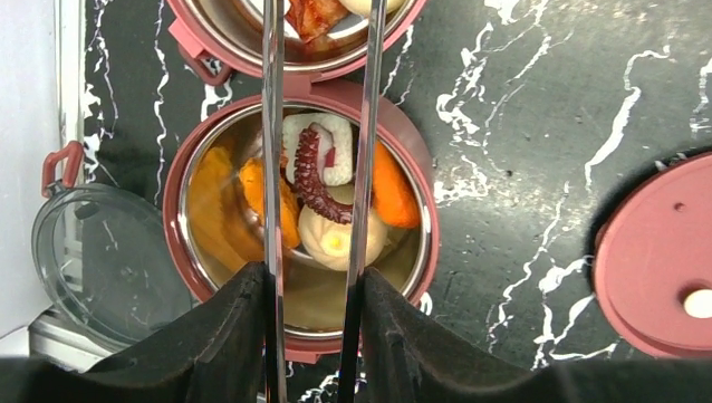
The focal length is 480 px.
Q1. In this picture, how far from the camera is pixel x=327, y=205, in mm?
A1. 273

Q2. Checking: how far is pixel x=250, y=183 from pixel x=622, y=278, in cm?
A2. 25.0

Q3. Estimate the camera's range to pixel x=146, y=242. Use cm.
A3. 36.6

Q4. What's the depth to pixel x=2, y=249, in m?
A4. 0.361

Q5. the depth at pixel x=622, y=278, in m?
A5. 0.323

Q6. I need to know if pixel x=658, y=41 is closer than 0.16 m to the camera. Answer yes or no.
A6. No.

